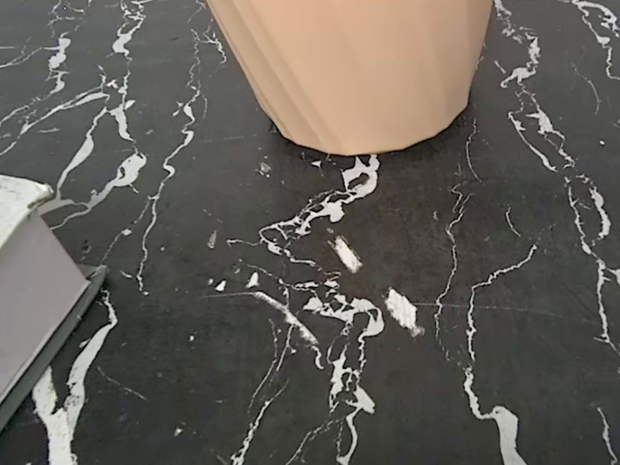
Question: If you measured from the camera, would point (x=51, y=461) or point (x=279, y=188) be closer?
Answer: Point (x=51, y=461)

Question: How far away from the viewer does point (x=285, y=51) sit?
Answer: 23.0 centimetres

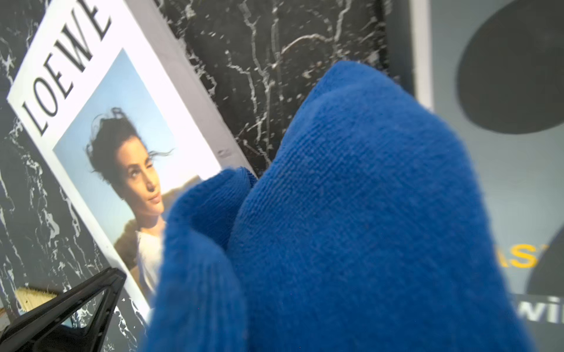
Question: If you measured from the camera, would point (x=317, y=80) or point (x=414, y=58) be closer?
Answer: Point (x=414, y=58)

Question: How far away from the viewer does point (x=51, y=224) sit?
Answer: 27.5 centimetres

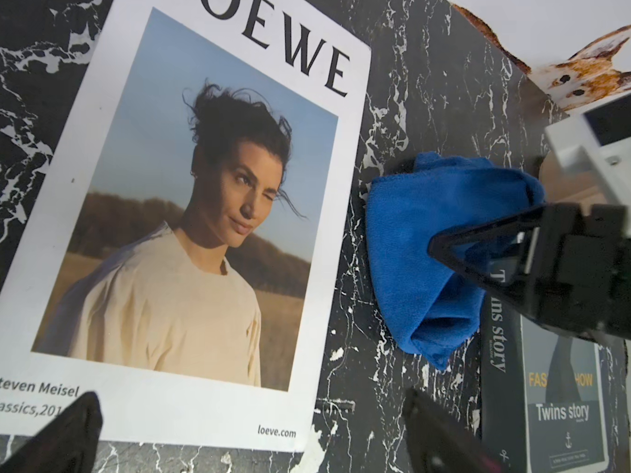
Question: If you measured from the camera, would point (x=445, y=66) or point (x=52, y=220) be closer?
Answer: Point (x=52, y=220)

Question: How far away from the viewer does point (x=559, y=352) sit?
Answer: 39.7 centimetres

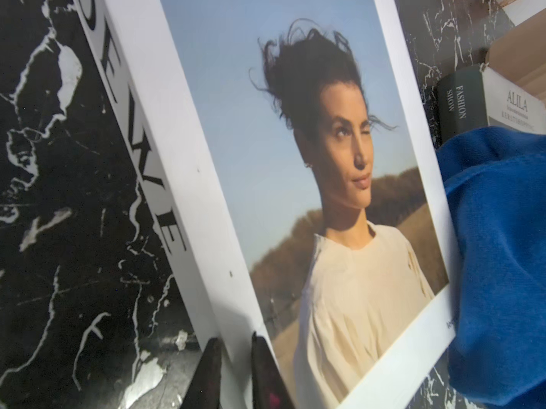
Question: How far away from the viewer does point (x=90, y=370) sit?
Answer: 9.1 centimetres

